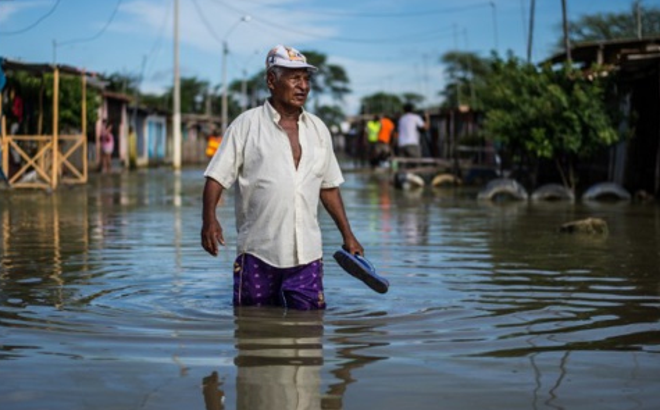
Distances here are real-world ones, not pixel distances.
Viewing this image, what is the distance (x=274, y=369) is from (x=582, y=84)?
16.7 meters

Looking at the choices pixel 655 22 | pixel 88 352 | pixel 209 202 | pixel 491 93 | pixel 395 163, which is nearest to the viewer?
pixel 88 352

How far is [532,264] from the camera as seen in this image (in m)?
8.99

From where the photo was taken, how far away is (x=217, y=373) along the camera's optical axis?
439 centimetres

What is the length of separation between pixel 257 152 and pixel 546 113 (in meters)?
15.2

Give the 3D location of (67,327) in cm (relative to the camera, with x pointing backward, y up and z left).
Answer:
(-556, -63, 136)

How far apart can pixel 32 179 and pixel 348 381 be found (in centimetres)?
1967

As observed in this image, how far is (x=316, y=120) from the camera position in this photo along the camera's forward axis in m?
6.01

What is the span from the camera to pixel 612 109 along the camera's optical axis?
20.3m

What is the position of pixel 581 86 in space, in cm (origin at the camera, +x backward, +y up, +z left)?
(-2015, 219, -465)

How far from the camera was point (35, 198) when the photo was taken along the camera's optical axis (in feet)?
64.2

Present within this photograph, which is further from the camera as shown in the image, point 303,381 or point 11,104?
point 11,104

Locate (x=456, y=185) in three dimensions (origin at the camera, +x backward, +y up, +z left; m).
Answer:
(-26.49, 0.48, -3.08)

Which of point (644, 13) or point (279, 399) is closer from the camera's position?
point (279, 399)

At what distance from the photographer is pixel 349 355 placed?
190 inches

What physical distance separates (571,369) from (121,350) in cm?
198

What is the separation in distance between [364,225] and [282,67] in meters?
7.87

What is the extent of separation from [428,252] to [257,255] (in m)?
4.53

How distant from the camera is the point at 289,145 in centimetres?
582

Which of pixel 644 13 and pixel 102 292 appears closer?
pixel 102 292

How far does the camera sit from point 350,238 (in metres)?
6.17

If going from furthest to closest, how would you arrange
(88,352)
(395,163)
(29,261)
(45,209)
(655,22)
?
(655,22), (395,163), (45,209), (29,261), (88,352)

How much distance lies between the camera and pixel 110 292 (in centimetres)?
708
